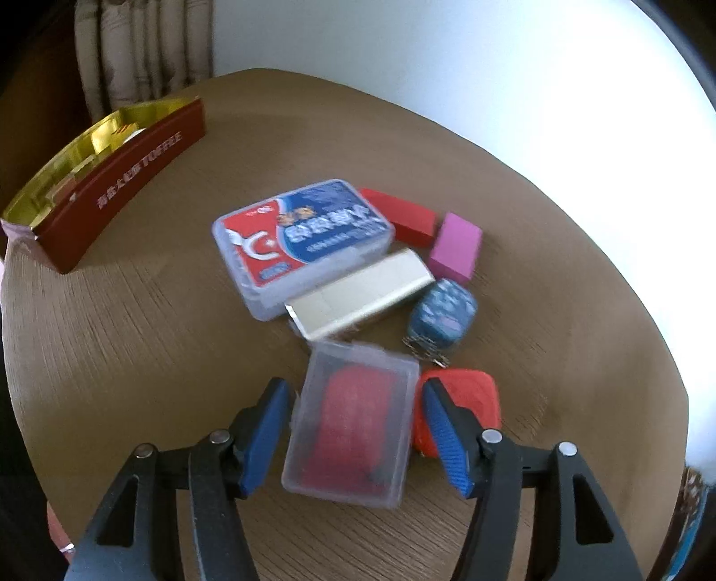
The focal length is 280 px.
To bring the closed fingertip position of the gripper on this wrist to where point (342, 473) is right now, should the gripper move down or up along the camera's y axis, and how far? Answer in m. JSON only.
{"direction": "down", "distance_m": 0.032}

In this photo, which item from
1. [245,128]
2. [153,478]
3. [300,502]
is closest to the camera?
[153,478]

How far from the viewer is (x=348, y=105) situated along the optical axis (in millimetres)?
369

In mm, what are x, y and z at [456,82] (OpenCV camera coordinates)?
(166, -368, 318)

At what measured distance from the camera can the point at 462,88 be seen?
320 mm

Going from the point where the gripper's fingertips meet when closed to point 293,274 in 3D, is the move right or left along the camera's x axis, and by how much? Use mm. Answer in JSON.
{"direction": "left", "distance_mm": 34}

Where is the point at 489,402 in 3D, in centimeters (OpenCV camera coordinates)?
(7.8, 5.6, 14.0)

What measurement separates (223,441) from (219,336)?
97mm

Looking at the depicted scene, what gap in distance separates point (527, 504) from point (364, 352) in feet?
0.525

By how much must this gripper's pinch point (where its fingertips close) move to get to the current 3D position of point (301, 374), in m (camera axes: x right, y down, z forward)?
(-0.031, 0.001, 0.020)

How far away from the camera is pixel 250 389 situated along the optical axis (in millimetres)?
141

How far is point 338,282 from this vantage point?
16.3 cm

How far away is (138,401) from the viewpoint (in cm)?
12.1

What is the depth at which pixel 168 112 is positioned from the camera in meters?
0.237

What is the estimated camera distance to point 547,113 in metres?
0.259

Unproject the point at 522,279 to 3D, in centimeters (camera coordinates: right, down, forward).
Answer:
(15.7, -2.6, 22.5)

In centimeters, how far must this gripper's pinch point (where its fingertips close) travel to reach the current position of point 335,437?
3.0

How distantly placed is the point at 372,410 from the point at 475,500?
3.87 inches

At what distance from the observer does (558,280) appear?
0.236 metres

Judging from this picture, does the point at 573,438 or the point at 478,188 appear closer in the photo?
the point at 573,438

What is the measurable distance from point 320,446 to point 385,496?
0.116ft

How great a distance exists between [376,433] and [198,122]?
1.168 ft

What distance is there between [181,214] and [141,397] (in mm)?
156

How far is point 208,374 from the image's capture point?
140 mm

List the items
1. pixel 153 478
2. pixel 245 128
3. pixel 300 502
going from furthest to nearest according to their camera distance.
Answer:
pixel 245 128
pixel 300 502
pixel 153 478

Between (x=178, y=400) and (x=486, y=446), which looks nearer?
(x=486, y=446)
